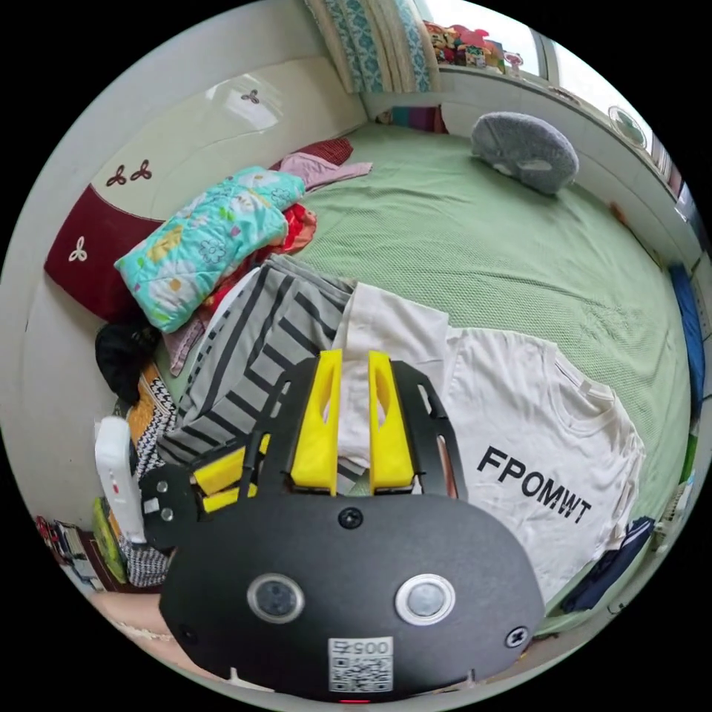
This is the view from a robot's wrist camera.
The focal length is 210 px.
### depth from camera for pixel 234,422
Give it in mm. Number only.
261

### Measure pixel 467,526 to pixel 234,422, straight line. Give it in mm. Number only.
306

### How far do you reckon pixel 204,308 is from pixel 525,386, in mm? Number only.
844

